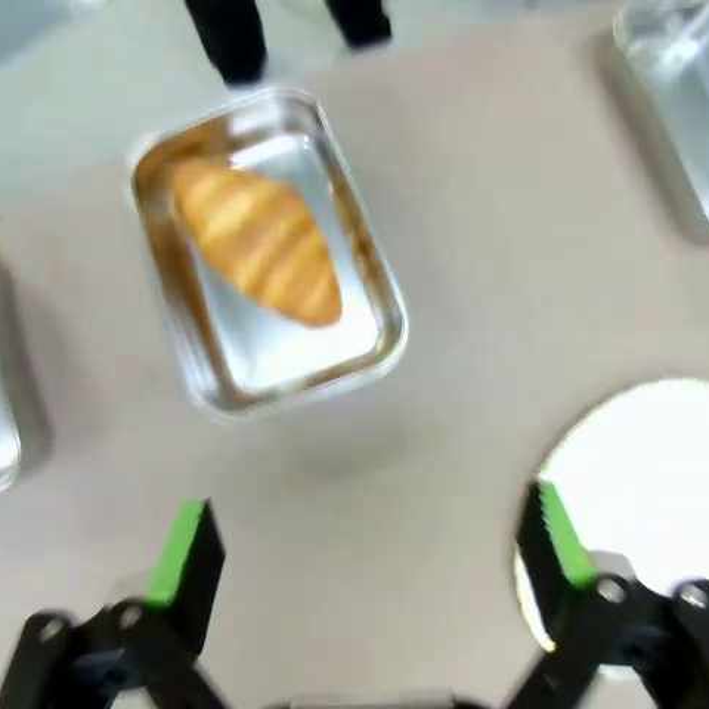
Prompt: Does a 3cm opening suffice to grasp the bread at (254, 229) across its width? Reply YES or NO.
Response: NO

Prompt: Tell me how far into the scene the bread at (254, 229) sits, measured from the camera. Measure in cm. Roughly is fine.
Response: approx. 30cm

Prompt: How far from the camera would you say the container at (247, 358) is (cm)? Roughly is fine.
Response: approx. 35cm

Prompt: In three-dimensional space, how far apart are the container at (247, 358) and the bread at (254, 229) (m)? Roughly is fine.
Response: approx. 0.09m

